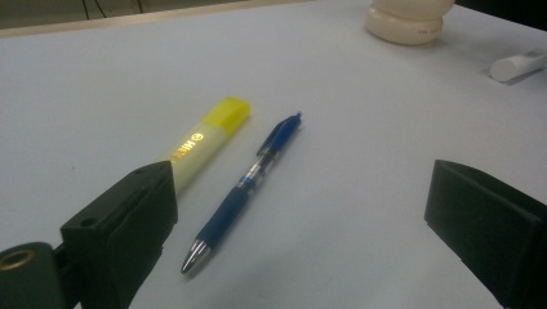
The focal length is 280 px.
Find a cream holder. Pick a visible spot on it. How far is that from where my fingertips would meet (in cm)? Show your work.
Where the fingertips would meet: at (297, 173), depth ≈ 11.4 cm
Cream holder: at (405, 21), depth ≈ 34.9 cm
Forward = object depth - fingertip depth = 34.9 - 11.4 = 23.5 cm
Right of the fingertips ≈ 15.6 cm
Down from the fingertips ≈ -17.5 cm
Total distance = sqrt(forward^2 + right^2 + down^2) = sqrt(23.5^2 + 15.6^2 + (-17.5)^2) = 33.2 cm
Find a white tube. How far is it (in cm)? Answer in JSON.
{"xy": [516, 66], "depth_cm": 30.1}
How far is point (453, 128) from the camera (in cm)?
24.6
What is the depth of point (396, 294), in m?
0.140
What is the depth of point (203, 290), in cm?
13.5
